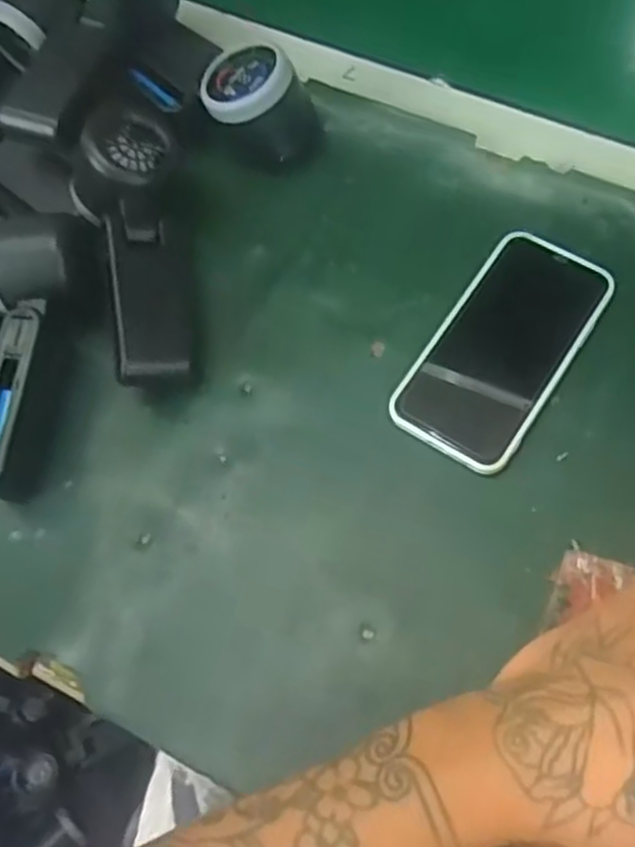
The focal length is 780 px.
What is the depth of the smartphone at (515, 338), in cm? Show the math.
Edges: (564, 249), (437, 449)
Physical span across the line of sight ≈ 13.5 cm
Span in pixels = √((564 − 437)² + (449 − 249)²) = 237 px
Distance from the camera = focal length × physical span ÷ span in pixels = 780 × 13.5 ÷ 237 = 44.4 cm
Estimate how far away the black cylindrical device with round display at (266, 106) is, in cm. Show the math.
Edges: (226, 50), (300, 162)
Physical span across the line of sight ≈ 8.5 cm
Span in pixels = √((300 − 226)² + (162 − 50)²) = 134 px
Distance from the camera = focal length × physical span ÷ span in pixels = 780 × 8.5 ÷ 134 = 49.5 cm
